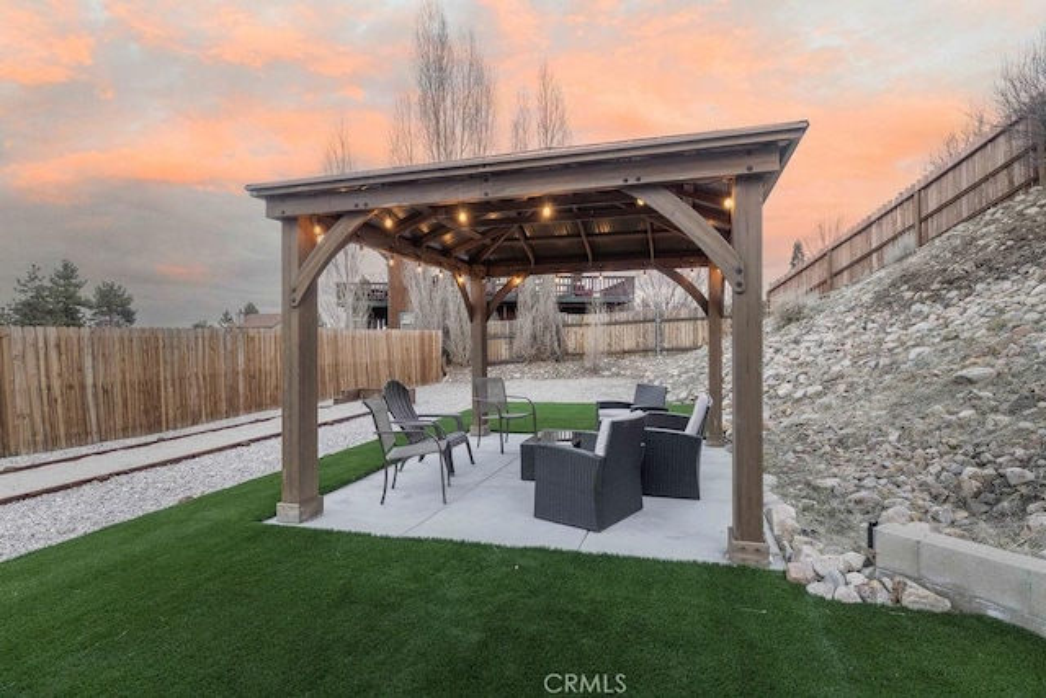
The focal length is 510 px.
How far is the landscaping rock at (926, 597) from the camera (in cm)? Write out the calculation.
Opposite edges: (902, 589), (951, 609)
Physical size ≈ 26.0 cm
Apparent size = √((951 − 902)² + (609 − 589)²) = 53 px
Distance = focal length × physical size / apparent size = 510 × 26.0 / 53 = 250.2 cm
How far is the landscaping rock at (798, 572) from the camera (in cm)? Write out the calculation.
Opposite edges: (785, 572), (815, 572)
Physical size ≈ 16.5 cm
Apparent size = 815 − 785 = 30 px
Distance = focal length × physical size / apparent size = 510 × 16.5 / 30 = 280.5 cm
